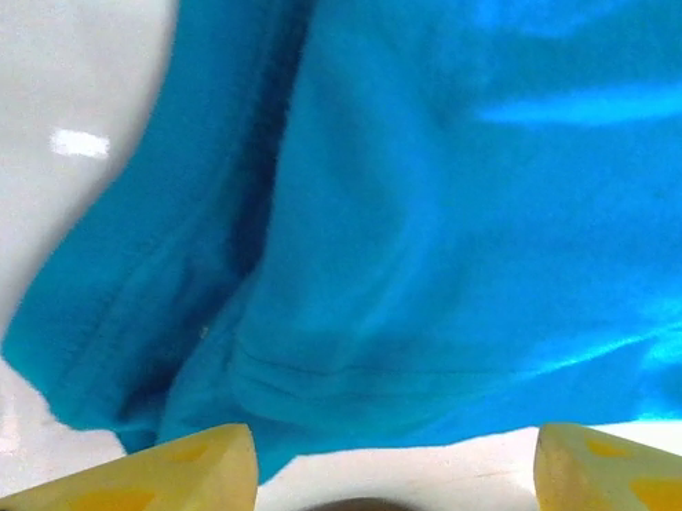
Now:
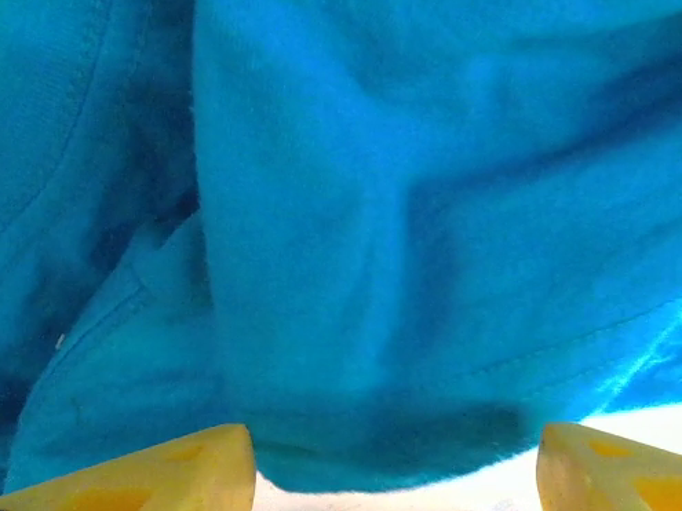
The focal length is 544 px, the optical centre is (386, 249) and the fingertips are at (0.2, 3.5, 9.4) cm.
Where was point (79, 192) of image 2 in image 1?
[223, 210]
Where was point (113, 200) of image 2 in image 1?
[248, 217]
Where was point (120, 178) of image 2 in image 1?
[256, 198]
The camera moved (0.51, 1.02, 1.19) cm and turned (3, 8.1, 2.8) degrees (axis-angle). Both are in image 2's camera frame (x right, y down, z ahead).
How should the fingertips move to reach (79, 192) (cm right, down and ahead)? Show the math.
Match in image 1: (223, 210)
Lens distortion: small
Without the rotation = (223, 210) rotated by (-3, -8.1, -2.8) degrees = (134, 248)
Disparity in y = 248 − 192 = 56 px
Pixels from centre = 248 − 249 = -1 px
Depth = (focal length × move down − pixels from centre × move ahead) / disparity = (544 × 1.02 − (-1) × 1.19) / 56 = (554.88 − (-1.19)) / 56 = 556.07 / 56 = 9.9 cm
Right of the camera = (x − centre x) × depth / focal length = (79 − 386) × 9.9 / 544 = -5.6 cm
Down from the camera = (y − centre y) × depth / focal length = (192 − 249) × 9.9 / 544 = -1.0 cm
From the fingertips = (right, down, depth) − fingertips = (-5.6, -1.0, 9.9) − (0.2, 3.5, 9.4) = (-5.8, -4.5, 0.5) cm
If I closed now, would that point be between the fingertips? no
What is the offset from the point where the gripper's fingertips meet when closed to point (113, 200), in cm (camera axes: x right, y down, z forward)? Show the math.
Match in image 1: (248, 217)
Lens distortion: small
Without the rotation = (248, 217) rotated by (-3, -8.1, -2.8) degrees = (162, 254)
Disparity in y = 254 − 200 = 54 px
Pixels from centre = 254 − 249 = 5 px
Depth = (focal length × move down − pixels from centre × move ahead) / disparity = (544 × 1.02 − 5 × 1.19) / 54 = (554.88 − 5.95) / 54 = 548.93 / 54 = 10.2 cm
Right of the camera = (x − centre x) × depth / focal length = (113 − 386) × 10.2 / 544 = -5.1 cm
Down from the camera = (y − centre y) × depth / focal length = (200 − 249) × 10.2 / 544 = -0.9 cm
From the fingertips = (right, down, depth) − fingertips = (-5.1, -0.9, 10.2) − (0.2, 3.5, 9.4) = (-5.3, -4.4, 0.8) cm
If I closed now, would that point be between the fingertips? no
